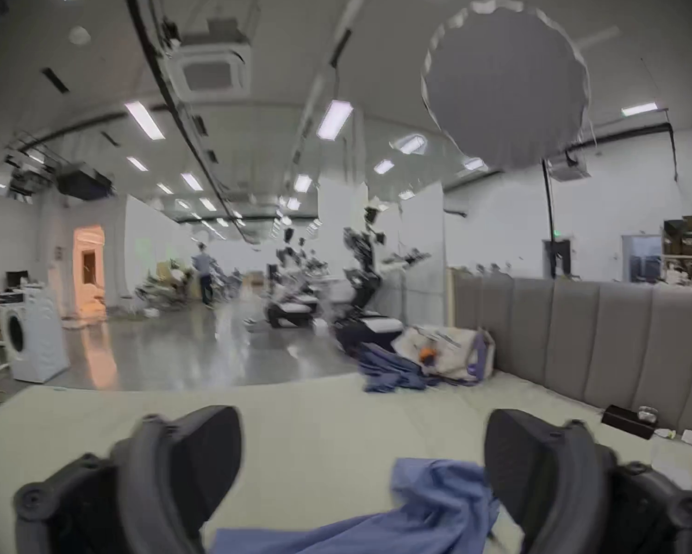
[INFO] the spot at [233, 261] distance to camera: 6.97 m
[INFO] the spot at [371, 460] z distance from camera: 0.46 m
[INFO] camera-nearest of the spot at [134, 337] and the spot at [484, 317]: the spot at [484, 317]
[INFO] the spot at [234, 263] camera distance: 6.98 m
